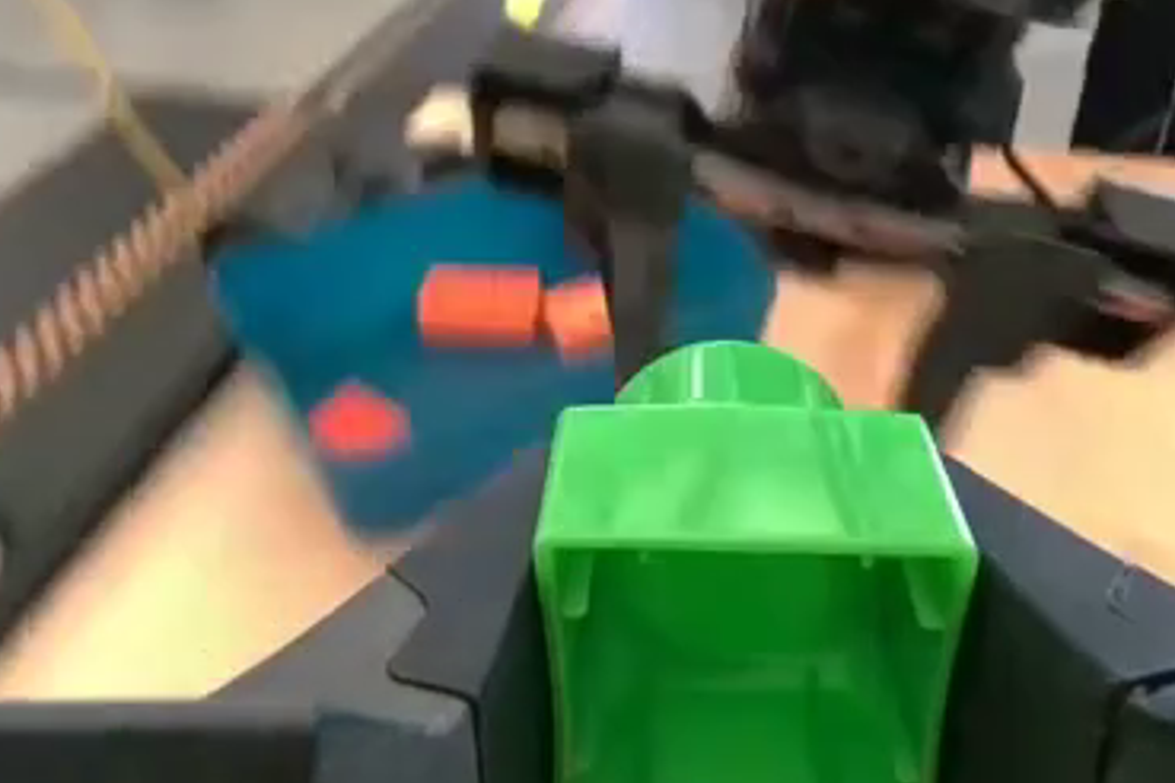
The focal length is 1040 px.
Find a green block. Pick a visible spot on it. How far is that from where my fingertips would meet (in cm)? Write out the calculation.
Where the fingertips would meet: at (719, 499), depth ≈ 11.0 cm
Green block: at (753, 529), depth ≈ 7.2 cm
Forward = object depth - fingertip depth = 7.2 - 11.0 = -3.8 cm
Right of the fingertips ≈ -0.1 cm
Down from the fingertips ≈ -0.4 cm
Straight-line distance = √(forward² + right² + down²) = √((-3.8)² + (-0.1)² + (-0.4)²) = 3.8 cm
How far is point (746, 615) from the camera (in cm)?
7.6
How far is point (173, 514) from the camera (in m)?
0.488
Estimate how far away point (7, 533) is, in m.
0.474
